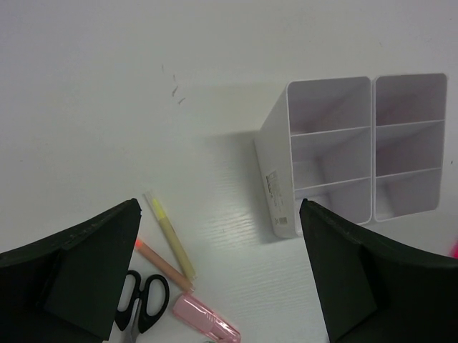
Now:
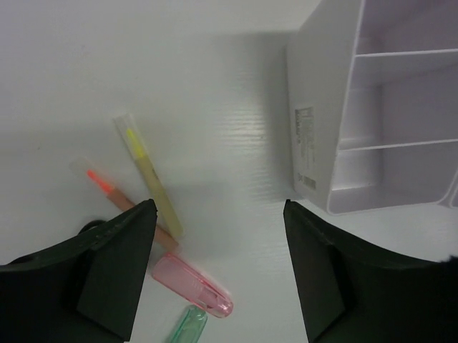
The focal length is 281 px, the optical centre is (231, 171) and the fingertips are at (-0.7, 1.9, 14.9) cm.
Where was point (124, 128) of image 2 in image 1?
[150, 198]
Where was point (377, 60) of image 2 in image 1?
[309, 138]
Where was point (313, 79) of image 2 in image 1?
[273, 153]
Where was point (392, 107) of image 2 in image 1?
[329, 169]
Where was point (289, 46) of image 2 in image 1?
[256, 138]
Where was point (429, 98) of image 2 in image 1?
[346, 158]
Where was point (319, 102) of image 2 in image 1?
[279, 165]
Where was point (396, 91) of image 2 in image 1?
[329, 159]
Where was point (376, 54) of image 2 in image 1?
[307, 134]
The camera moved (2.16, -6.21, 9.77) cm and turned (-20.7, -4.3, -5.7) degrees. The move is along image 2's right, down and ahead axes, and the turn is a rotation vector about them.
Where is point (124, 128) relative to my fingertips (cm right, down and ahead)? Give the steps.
Same point in image 1: (150, 198)
Lens distortion: small
Without the rotation = (150, 198) rotated by (20.7, 4.3, 5.7) degrees = (173, 88)
Disparity in x = 173 − 124 = 49 px
Pixels from centre = 173 − 231 = -58 px
Depth = (focal length × move right − pixels from centre × move ahead) ÷ disparity = (281 × 2.16 − (-58) × 9.77) ÷ 49 = (606.96 − (-566.66)) ÷ 49 = 1173.62 ÷ 49 = 24.0 cm
Right of the camera = (x − centre x) × depth ÷ focal length = (124 − 231) × 24.0 ÷ 281 = -9.1 cm
Down from the camera = (y − centre y) × depth ÷ focal length = (128 − 171) × 24.0 ÷ 281 = -3.7 cm
From the fingertips = (right, down, depth) − fingertips = (-9.1, -3.7, 24.0) − (-0.7, 1.9, 14.9) = (-8.4, -5.6, 9.1) cm
Between the fingers? no
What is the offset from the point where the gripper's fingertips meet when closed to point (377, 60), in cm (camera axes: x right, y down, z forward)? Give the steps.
Same point in image 1: (309, 138)
Lens distortion: small
Without the rotation = (309, 138) rotated by (20.7, 4.3, 5.7) degrees = (352, 34)
Disparity in y = 34 − 60 = -26 px
Pixels from centre = 34 − 171 = -137 px
Depth = (focal length × move down − pixels from centre × move ahead) ÷ disparity = (281 × (-6.21) − (-137) × 9.77) ÷ (-26) = (-1745.01 − (-1338.49)) ÷ (-26) = -406.52 ÷ (-26) = 15.6 cm
Right of the camera = (x − centre x) × depth ÷ focal length = (377 − 231) × 15.6 ÷ 281 = 8.1 cm
Down from the camera = (y − centre y) × depth ÷ focal length = (60 − 171) × 15.6 ÷ 281 = -6.2 cm
From the fingertips = (right, down, depth) − fingertips = (8.1, -6.2, 15.6) − (-0.7, 1.9, 14.9) = (8.8, -8.1, 0.7) cm
Between the fingers? no
